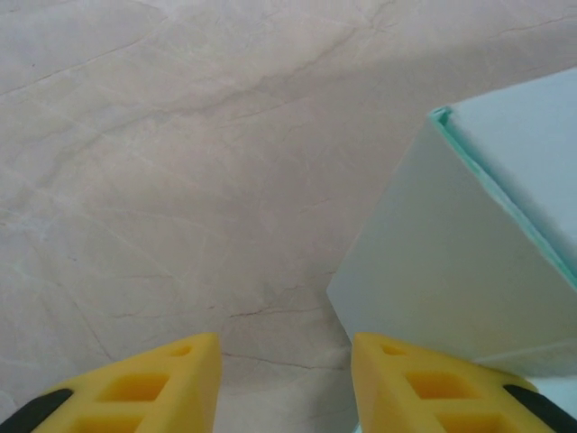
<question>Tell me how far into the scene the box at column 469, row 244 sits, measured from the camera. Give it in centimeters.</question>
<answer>Around 6.7 cm.</answer>
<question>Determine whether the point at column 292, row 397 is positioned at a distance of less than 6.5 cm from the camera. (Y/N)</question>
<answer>N.</answer>
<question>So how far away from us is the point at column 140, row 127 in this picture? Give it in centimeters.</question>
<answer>Around 17.9 cm.</answer>
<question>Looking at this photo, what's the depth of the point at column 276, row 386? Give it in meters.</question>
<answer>Around 0.152 m.</answer>
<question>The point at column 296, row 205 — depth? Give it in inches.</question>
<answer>Around 6.8 in.</answer>
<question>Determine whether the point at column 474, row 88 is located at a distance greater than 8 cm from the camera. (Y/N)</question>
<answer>Y.</answer>
